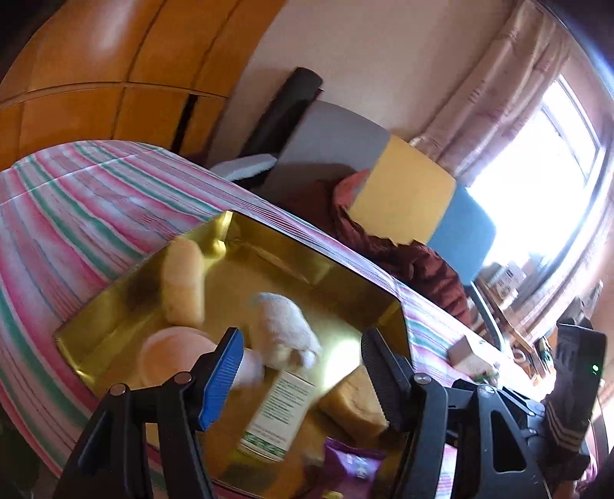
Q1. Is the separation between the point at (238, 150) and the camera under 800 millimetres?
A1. no

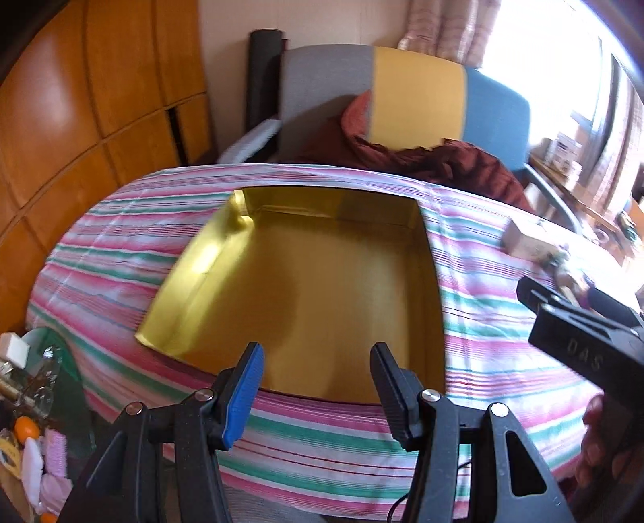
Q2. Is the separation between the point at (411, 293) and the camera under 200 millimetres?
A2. no

